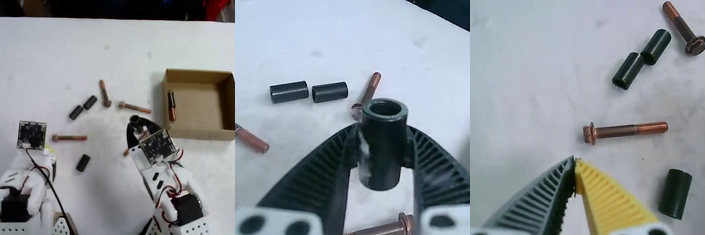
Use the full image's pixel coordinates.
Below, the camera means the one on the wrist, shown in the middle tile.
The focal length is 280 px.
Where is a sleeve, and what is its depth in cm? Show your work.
Pixel: (382, 149)
Edge pixels: (359, 144), (406, 145)
Span in pixels = √((406 - 359)² + (145 - 144)²) = 47 px
True span ≈ 2.0 cm
Depth = focal length × true span / span in pixels = 280 × 2.0 / 47 = 11.9 cm
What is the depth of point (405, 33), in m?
0.407
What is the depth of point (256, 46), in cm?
32.0
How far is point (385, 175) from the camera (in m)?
0.121
